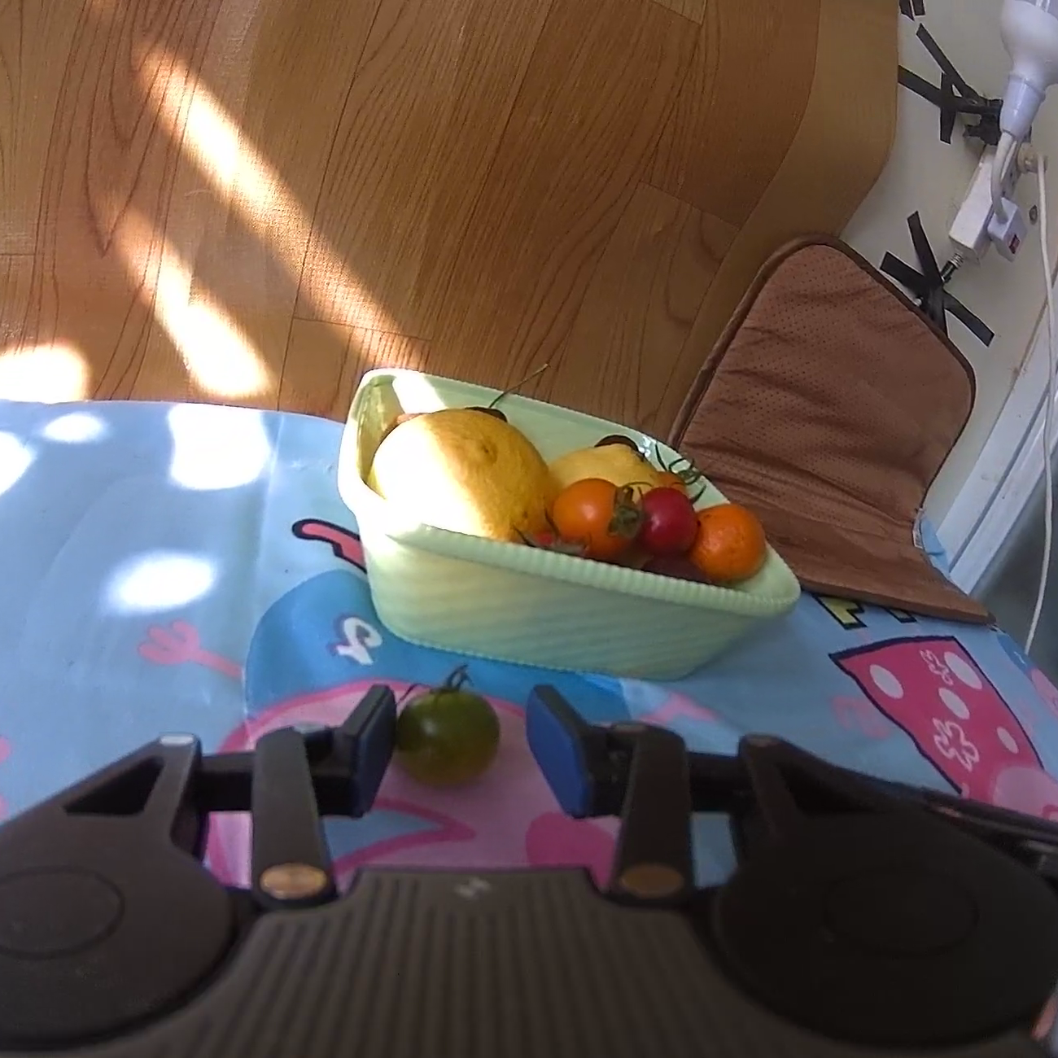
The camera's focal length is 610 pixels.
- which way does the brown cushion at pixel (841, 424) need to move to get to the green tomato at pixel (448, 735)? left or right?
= left
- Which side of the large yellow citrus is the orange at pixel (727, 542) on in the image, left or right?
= right
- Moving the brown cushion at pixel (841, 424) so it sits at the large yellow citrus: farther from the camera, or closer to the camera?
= closer
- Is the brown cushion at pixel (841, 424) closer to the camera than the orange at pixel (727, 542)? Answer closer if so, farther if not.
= farther
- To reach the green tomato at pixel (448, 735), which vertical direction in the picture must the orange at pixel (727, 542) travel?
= down
